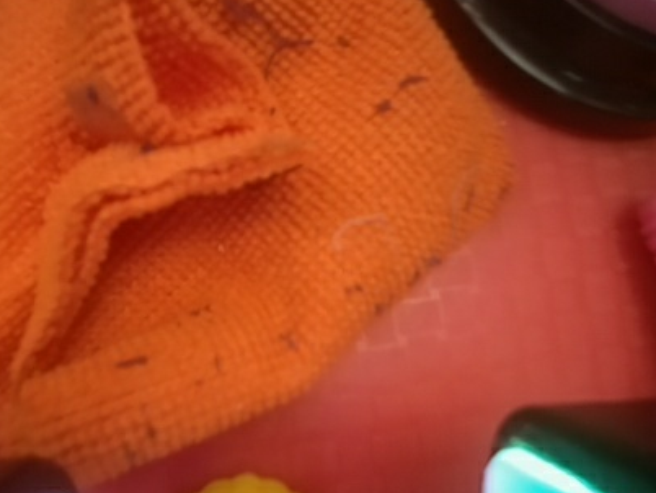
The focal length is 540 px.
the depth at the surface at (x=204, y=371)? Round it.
8 centimetres
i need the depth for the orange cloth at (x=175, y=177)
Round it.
7 centimetres
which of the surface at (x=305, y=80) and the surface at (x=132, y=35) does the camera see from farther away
The surface at (x=305, y=80)
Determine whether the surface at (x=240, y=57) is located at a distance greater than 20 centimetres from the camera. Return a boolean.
False
